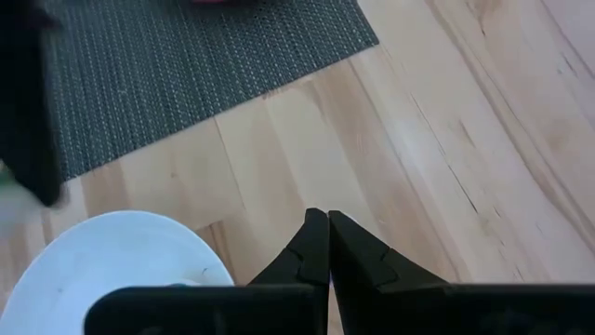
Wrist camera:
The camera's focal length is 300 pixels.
Question: Camera distance of pixel (434,88)?
(A) 23.4 centimetres (B) 13.2 centimetres
Answer: A

Question: Please verify whether the lens is less than 30 centimetres from pixel (375,126).
(A) No (B) Yes
Answer: B

Question: I need to know if pixel (343,142) is closer than 40 centimetres to the camera.
(A) No (B) Yes
Answer: B

Question: Is pixel (328,30) less than 16 centimetres out from the lens?
(A) Yes (B) No
Answer: B

